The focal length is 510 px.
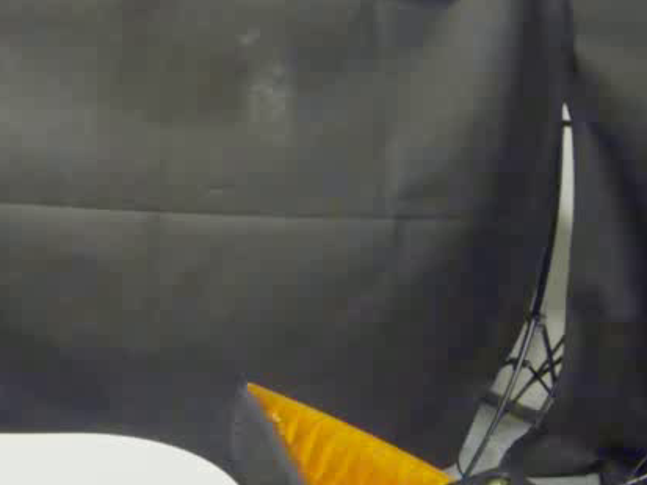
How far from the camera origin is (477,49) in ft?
2.678

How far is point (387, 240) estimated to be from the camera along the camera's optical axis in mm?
747

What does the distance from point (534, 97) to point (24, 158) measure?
2.874 feet

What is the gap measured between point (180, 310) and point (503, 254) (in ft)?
1.830

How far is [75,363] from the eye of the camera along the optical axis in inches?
24.34

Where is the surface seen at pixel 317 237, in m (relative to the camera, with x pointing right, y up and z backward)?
(-0.008, 0.008, -0.705)

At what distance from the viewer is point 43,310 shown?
1.957 ft

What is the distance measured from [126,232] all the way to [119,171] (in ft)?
0.303

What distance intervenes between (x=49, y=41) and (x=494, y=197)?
74.1 cm

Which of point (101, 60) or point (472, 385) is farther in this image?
point (472, 385)

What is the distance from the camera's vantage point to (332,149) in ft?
2.328

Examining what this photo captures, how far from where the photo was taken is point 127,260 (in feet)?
2.049

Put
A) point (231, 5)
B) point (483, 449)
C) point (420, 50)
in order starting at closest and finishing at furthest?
point (231, 5) < point (420, 50) < point (483, 449)

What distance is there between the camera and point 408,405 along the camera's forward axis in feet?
2.722

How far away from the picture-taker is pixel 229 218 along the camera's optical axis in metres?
0.663

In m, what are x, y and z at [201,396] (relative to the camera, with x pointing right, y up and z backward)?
(-0.154, -0.247, -0.675)

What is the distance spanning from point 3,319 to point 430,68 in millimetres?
768

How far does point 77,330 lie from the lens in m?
0.613

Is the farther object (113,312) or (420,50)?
(420,50)

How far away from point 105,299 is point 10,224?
0.172 meters

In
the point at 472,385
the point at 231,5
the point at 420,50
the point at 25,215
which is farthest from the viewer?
the point at 472,385

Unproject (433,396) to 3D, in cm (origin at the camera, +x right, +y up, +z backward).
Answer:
(21.3, -29.9, -85.8)

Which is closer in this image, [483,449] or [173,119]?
[173,119]
